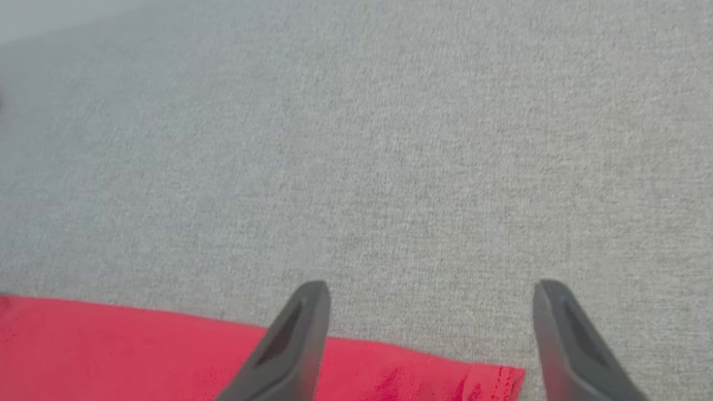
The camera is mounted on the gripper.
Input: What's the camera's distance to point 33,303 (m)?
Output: 0.305 meters.
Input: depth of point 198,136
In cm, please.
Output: 33.5 centimeters.
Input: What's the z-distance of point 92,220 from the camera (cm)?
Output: 33.3 centimeters.
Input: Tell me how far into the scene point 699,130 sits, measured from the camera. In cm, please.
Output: 20.9 centimeters.
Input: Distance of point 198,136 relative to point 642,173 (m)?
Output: 0.256 meters.
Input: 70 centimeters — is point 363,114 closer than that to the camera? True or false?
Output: True.
